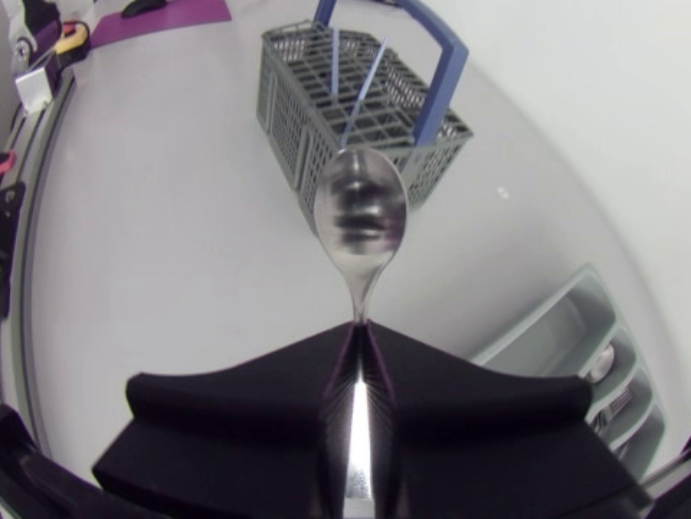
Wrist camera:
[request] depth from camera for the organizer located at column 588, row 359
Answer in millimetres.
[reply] 261 mm.
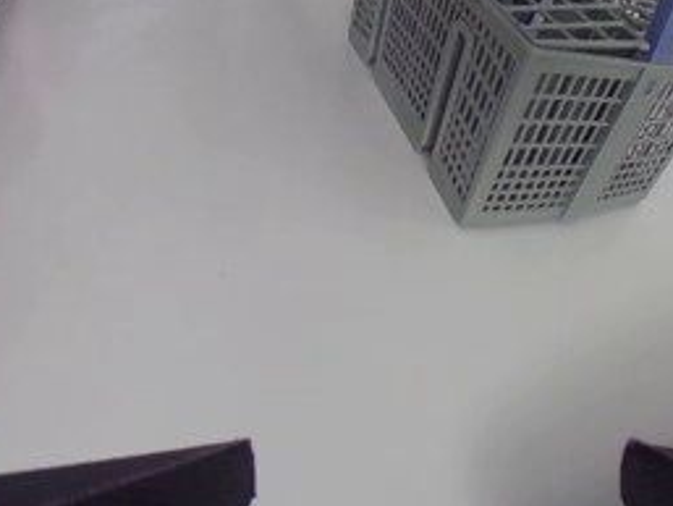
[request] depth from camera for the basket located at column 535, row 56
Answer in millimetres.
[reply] 229 mm.
